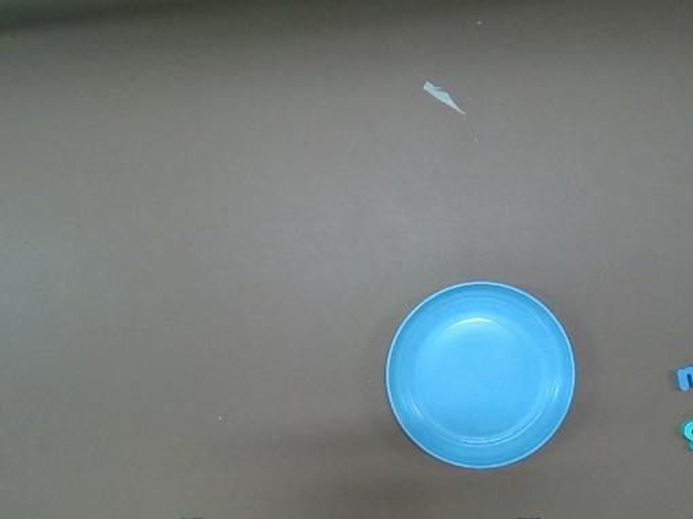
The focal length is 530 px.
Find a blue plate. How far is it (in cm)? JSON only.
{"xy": [480, 372], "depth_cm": 57.0}
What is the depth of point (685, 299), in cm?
56.6
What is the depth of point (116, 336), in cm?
58.7
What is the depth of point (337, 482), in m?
0.586
